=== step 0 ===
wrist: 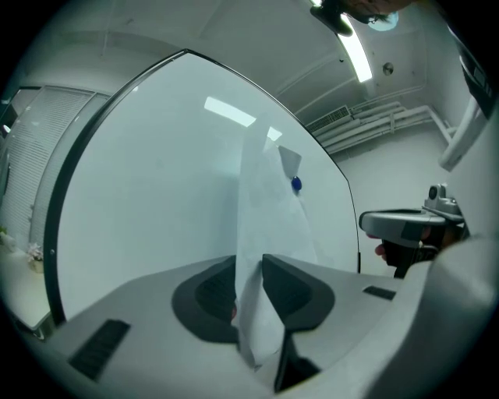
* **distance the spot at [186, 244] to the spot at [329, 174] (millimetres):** 527
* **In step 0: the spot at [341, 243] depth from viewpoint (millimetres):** 363
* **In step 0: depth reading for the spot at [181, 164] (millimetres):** 115
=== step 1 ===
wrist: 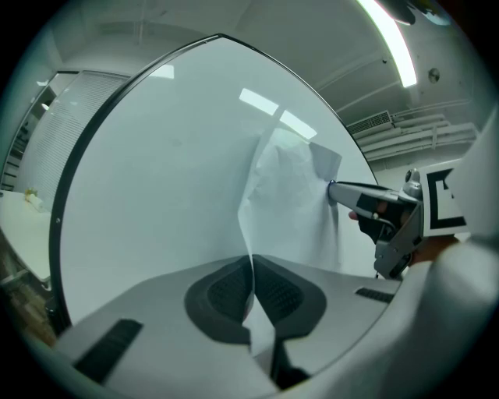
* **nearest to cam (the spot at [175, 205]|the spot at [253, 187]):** spot at [175, 205]
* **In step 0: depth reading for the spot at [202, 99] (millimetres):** 149
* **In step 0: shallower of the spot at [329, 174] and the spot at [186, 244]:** spot at [186, 244]
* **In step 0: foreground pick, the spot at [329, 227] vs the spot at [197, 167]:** spot at [197, 167]
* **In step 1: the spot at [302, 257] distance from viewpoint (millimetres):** 144
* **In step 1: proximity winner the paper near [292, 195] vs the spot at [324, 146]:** paper near [292, 195]
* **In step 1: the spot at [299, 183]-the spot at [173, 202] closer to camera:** spot at [173, 202]
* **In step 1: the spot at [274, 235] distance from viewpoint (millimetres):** 131
